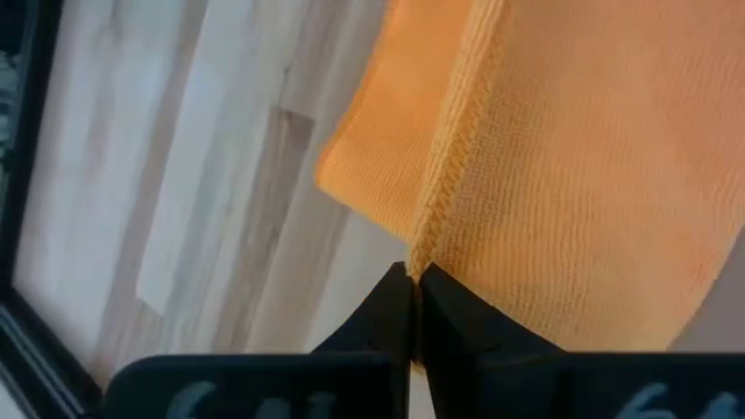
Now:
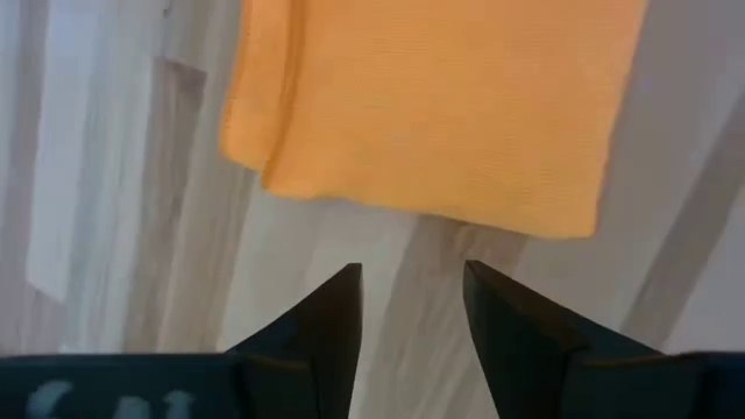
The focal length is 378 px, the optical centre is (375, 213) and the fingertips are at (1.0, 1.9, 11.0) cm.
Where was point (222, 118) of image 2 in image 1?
[321, 157]
